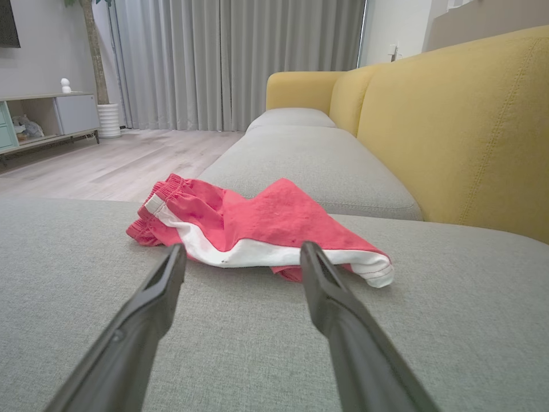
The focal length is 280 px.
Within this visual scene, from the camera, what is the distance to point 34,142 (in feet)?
6.623

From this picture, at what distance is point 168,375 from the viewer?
183 millimetres

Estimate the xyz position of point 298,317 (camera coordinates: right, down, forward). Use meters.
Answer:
(0.021, 0.096, 0.239)

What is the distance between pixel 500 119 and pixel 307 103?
7.717 feet

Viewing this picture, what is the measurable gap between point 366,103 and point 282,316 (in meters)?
1.436

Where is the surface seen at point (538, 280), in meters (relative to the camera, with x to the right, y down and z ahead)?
(0.292, 0.083, 0.332)

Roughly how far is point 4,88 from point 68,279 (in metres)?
2.872

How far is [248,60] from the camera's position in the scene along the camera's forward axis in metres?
3.418

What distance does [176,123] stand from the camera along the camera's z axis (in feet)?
12.130

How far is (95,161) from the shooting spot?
214.7 centimetres

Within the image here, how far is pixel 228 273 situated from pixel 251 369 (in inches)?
4.29

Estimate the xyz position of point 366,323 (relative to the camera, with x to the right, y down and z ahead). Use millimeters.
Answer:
(23, 29, 72)

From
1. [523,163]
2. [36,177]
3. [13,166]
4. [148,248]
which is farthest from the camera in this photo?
[13,166]

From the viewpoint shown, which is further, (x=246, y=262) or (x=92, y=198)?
(x=92, y=198)

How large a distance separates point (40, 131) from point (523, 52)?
2.985 m

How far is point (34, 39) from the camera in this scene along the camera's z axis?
230.9 cm

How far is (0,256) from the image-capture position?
28.8 centimetres

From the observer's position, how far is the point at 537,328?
10.15 inches

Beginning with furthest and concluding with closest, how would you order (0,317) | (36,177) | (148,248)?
(36,177), (148,248), (0,317)

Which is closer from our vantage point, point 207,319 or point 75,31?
point 207,319

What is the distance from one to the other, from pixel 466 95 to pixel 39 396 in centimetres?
78.0

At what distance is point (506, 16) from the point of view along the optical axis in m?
1.019

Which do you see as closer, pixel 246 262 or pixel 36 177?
pixel 246 262
